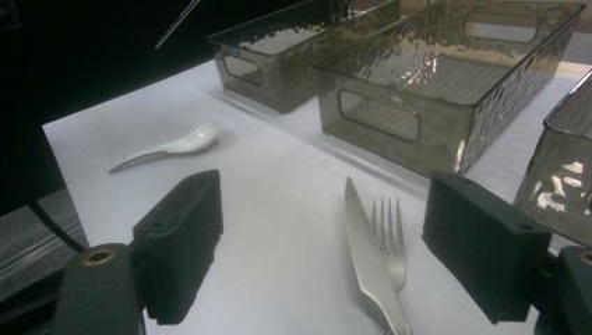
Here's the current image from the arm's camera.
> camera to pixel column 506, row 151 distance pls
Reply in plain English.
I'd say 0.274 m.
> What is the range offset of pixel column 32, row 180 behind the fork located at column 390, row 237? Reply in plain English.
Something like 0.951 m.
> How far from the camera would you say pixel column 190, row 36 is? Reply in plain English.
1.022 m or so.
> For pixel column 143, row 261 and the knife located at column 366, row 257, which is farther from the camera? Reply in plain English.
Looks like the knife located at column 366, row 257.
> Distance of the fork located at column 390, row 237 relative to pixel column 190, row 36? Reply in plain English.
Somewhere around 1.033 m.
